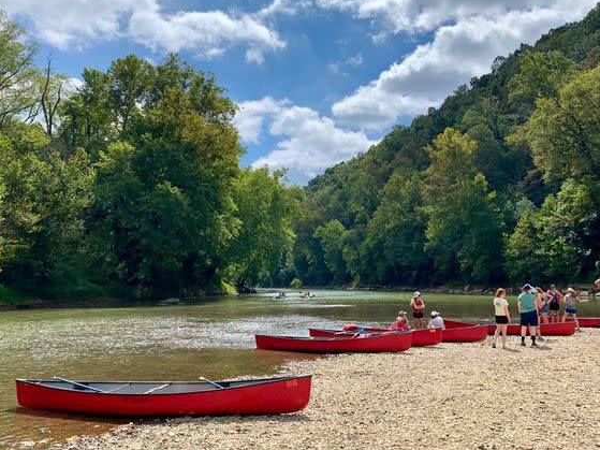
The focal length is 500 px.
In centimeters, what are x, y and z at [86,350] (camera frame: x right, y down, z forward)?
(-839, 493, 1984)

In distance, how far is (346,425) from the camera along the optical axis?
31.9 ft

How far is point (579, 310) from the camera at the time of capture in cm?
3543

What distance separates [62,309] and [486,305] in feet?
121

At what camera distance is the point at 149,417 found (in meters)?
10.8

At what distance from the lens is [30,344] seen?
21.8 meters

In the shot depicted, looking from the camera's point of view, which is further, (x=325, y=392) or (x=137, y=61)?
(x=137, y=61)

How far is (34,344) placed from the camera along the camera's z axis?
71.5 feet

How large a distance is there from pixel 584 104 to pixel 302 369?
5101 centimetres

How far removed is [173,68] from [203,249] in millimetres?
22794

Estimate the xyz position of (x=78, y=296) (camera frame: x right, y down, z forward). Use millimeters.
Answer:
(-22197, 7220, 50739)

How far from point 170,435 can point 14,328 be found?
23256 millimetres

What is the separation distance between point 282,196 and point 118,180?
28180mm

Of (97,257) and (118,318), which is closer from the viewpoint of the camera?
(118,318)

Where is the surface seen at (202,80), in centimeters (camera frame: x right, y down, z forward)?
(-1182, -1755, 6095)

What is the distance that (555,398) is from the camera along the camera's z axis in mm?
11245

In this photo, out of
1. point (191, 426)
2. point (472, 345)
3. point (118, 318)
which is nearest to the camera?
point (191, 426)

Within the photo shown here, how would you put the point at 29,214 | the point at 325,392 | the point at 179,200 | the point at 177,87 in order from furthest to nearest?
the point at 177,87 > the point at 179,200 > the point at 29,214 > the point at 325,392

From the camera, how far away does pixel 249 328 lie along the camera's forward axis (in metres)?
28.3

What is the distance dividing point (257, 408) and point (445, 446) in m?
4.06

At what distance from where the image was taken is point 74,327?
28.8 metres

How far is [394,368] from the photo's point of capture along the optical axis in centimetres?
1581

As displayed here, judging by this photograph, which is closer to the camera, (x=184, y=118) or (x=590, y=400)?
(x=590, y=400)
